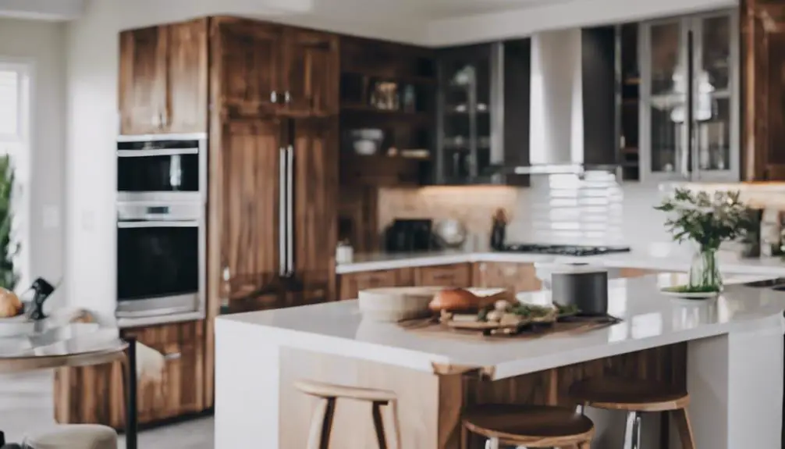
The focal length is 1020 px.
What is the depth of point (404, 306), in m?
3.357
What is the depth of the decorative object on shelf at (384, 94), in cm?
722.7
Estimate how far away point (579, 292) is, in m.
3.543
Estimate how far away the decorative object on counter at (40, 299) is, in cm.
412.1
